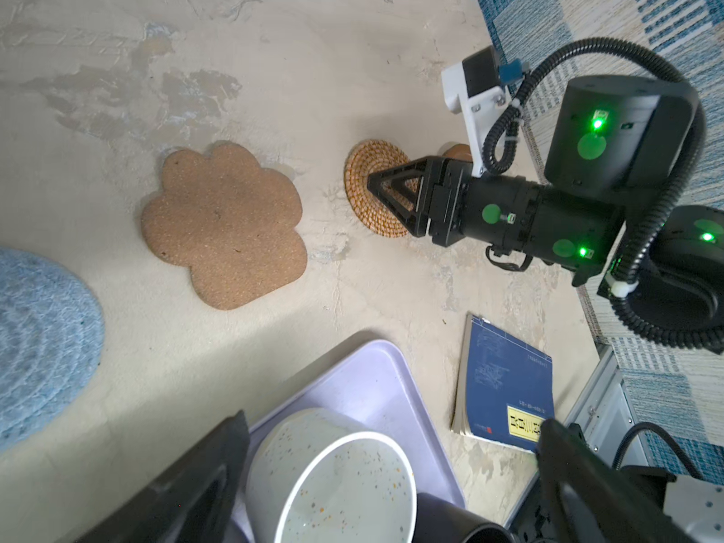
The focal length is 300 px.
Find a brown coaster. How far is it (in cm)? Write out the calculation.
Pixel: (223, 217)
Endpoints: (186, 266), (277, 171)
Span in pixels = √((277 - 186)² + (266 - 171)²) = 132 px
True span ≈ 10.4 cm
Distance from the camera = focal length · true span / span in pixels = 300 · 10.4 / 132 = 23.6 cm
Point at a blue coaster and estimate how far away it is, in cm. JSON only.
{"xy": [39, 323], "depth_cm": 17.7}
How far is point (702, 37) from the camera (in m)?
0.405
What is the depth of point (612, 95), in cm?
17.2
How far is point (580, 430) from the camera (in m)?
0.484
